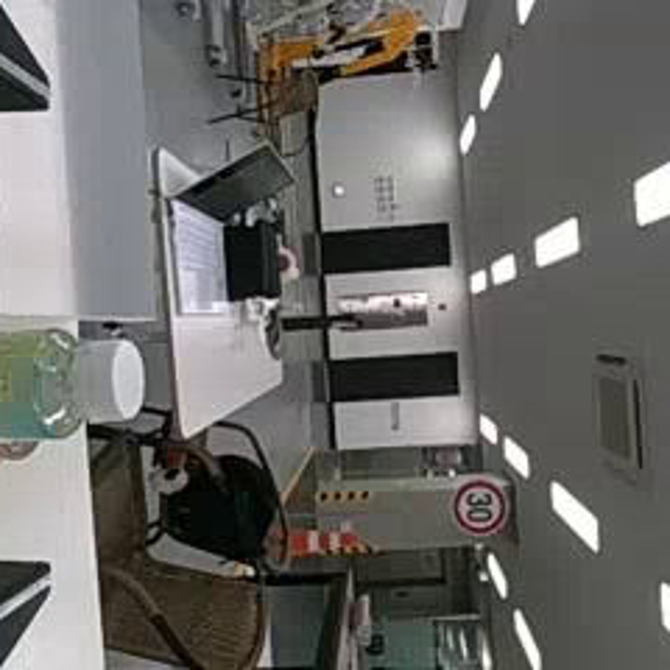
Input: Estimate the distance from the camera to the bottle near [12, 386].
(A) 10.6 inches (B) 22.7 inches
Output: A
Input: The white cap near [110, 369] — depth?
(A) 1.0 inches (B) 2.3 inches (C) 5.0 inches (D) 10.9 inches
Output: D
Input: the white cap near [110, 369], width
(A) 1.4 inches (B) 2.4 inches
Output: A
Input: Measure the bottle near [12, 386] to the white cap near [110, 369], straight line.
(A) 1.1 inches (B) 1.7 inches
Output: B
